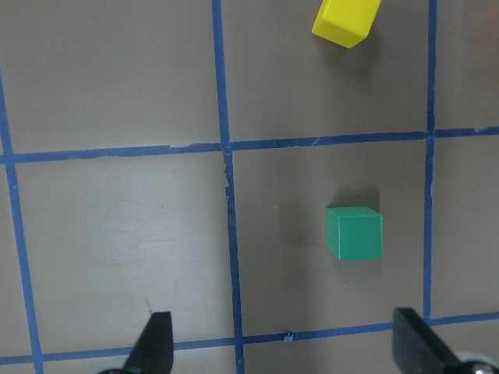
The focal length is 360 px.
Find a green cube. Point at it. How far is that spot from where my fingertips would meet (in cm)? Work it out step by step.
Where the fingertips would meet: at (279, 318), depth ≈ 16.0 cm
Green cube: at (354, 227), depth ≈ 38.5 cm
Ahead = object depth - fingertip depth = 38.5 - 16.0 = 22.5 cm
Right of the fingertips ≈ 9.7 cm
Down from the fingertips ≈ -1.5 cm
Distance = √(ahead² + right² + down²) = √(22.5² + 9.7² + (-1.5)²) = 24.5 cm
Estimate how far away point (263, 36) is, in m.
0.399
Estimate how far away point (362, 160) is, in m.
0.427
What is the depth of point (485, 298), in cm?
46.5
